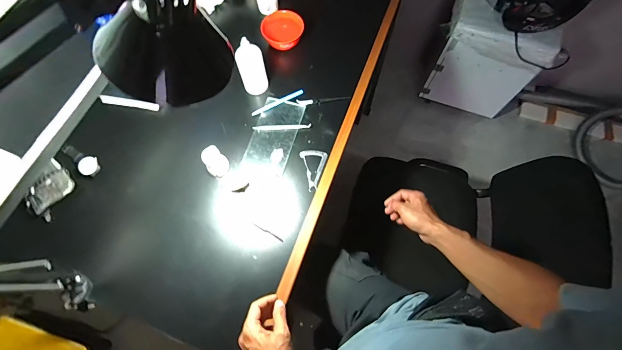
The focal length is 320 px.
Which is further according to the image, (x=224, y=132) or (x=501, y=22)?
(x=501, y=22)

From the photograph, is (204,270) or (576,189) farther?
(576,189)

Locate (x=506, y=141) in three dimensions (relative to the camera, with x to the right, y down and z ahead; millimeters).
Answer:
(987, -169, 1599)

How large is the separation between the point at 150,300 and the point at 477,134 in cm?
161.1

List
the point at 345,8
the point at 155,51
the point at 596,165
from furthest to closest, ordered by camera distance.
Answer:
the point at 596,165
the point at 345,8
the point at 155,51

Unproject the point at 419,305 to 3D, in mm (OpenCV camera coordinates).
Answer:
(201, 241, 591)

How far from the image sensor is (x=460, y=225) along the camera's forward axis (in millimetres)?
1104

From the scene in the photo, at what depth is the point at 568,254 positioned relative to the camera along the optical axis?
0.810 meters

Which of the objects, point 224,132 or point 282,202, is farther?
point 224,132

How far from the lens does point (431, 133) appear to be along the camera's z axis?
1.749 m

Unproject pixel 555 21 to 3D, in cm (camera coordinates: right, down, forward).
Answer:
(90.9, -57.2, 116.6)

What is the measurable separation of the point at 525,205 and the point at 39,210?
1166mm

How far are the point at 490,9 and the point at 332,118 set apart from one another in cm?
93.1

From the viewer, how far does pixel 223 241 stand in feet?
2.245

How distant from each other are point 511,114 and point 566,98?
23.3cm

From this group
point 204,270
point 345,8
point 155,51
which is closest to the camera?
point 155,51

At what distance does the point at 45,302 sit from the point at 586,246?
4.394 feet

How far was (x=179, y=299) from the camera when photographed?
0.652 metres

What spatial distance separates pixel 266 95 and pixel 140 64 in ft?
1.482

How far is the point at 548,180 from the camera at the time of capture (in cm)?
80.5

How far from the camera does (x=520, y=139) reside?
5.180 feet

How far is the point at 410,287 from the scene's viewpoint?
1.168 metres

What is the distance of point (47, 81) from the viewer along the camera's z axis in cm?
64.4
